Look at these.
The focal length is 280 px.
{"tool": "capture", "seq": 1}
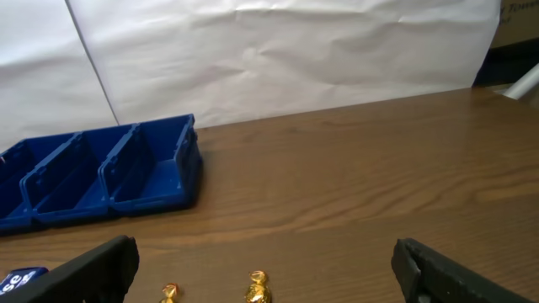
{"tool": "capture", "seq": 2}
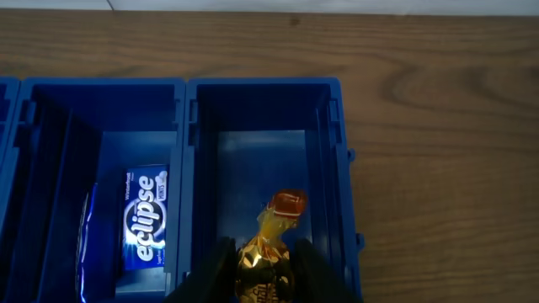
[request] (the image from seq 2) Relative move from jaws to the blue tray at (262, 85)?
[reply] left by 6 mm, up by 28 mm, forward by 107 mm
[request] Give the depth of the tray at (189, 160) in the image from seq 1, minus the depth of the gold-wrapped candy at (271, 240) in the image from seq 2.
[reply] 328 mm
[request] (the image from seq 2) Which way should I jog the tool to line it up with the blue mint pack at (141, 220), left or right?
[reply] left
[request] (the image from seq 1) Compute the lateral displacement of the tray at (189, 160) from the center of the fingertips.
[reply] left by 122 mm
